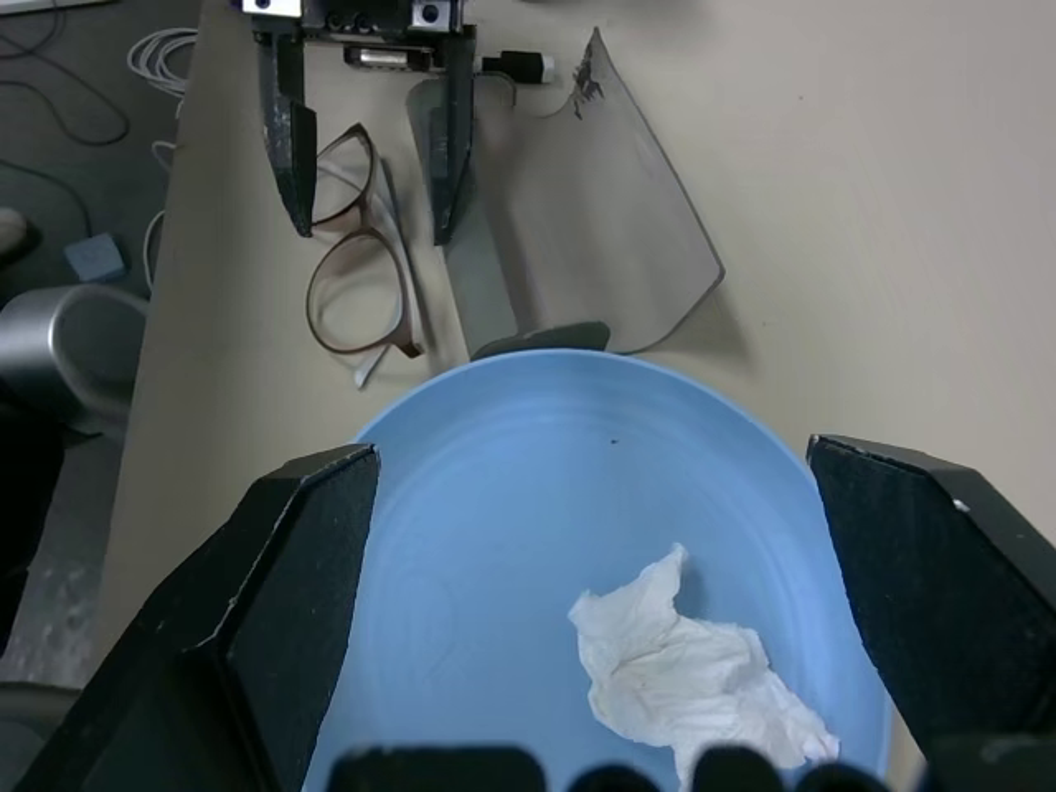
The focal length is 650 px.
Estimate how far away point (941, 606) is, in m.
0.073
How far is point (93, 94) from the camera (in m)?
1.243
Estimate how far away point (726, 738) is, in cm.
18.1
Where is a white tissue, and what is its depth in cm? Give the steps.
Location: (683, 683)
Opposite edges: (627, 738), (758, 638)
Size in pixels = sqrt((758 - 627)^2 + (738 - 638)^2) = 165 px
Real size: about 5.0 cm
Depth = focal length * real size / size in pixels = 650 * 5.0 / 165 = 19.7 cm
